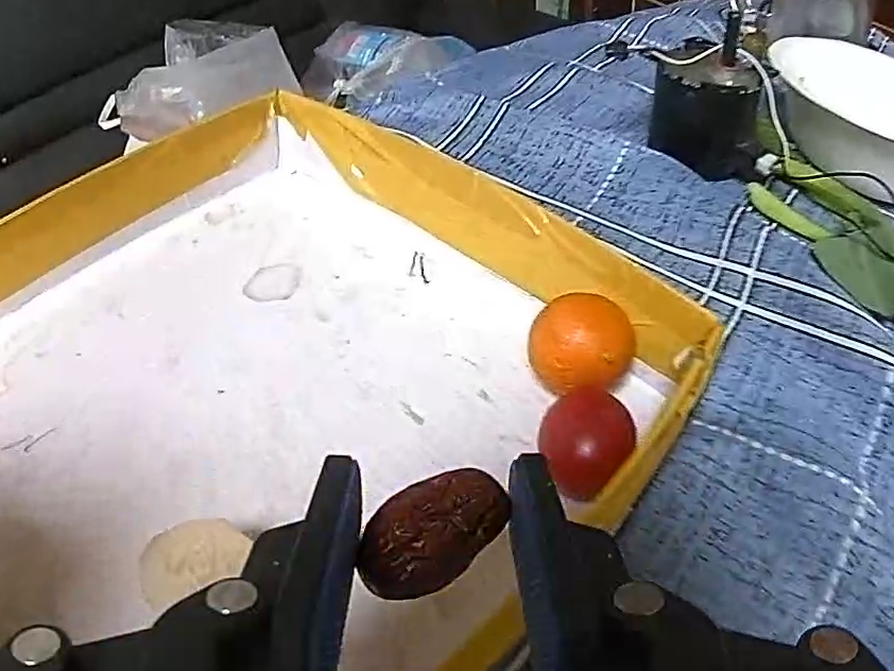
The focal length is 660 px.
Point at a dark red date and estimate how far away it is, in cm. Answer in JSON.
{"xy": [428, 533], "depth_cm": 11.0}
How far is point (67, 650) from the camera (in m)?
0.06
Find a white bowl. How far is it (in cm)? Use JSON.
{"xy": [841, 136], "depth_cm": 27.6}
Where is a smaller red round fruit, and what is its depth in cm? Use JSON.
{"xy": [587, 433], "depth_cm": 17.7}
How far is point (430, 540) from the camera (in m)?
0.11
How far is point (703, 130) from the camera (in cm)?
29.4
